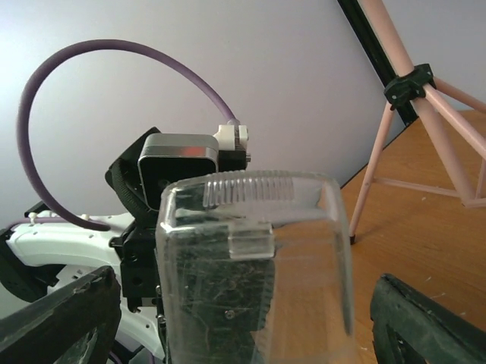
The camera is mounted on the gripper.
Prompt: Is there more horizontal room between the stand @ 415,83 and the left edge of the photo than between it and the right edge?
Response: yes

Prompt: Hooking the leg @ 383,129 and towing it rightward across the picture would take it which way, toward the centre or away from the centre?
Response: away from the centre

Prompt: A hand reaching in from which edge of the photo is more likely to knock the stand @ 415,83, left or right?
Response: right

